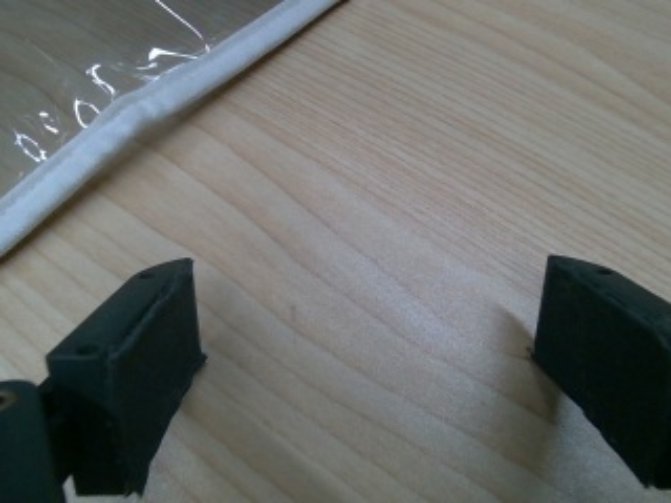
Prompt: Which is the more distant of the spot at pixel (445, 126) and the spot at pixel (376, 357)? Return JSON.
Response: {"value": "spot at pixel (445, 126)"}

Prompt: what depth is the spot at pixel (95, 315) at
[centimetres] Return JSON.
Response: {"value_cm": 7.0}

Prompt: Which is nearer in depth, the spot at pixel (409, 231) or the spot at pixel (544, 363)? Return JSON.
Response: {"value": "spot at pixel (544, 363)"}

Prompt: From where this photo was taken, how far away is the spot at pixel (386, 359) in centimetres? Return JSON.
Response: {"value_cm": 11.3}

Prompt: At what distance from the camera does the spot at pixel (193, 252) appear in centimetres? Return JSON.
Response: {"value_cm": 12.6}

